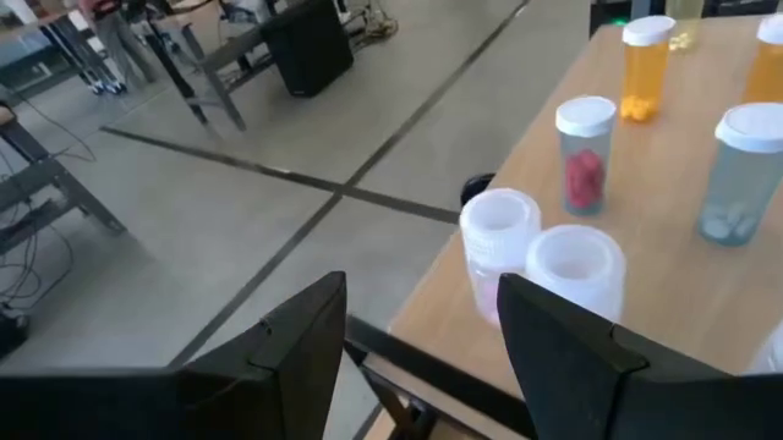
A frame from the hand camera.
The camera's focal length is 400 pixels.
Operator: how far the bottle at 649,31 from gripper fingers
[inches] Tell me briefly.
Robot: Approximately 9.0 inches.
